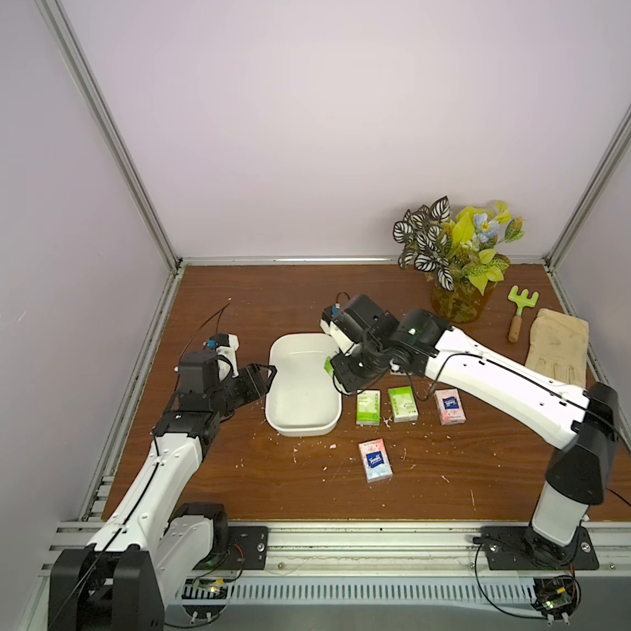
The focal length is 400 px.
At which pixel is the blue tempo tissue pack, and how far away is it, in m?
(377, 463), 0.825 m
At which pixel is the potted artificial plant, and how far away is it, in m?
(461, 258), 0.932 m
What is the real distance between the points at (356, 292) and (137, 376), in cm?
63.1
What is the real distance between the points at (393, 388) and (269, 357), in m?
0.30
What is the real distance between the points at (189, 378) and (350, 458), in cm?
40.3
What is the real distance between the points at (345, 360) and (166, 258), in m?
0.81
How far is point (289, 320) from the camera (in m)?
1.10
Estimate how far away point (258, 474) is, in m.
0.84
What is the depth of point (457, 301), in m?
1.09
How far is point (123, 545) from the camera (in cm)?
42.4
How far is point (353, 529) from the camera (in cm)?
78.3
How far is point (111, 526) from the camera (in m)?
0.44
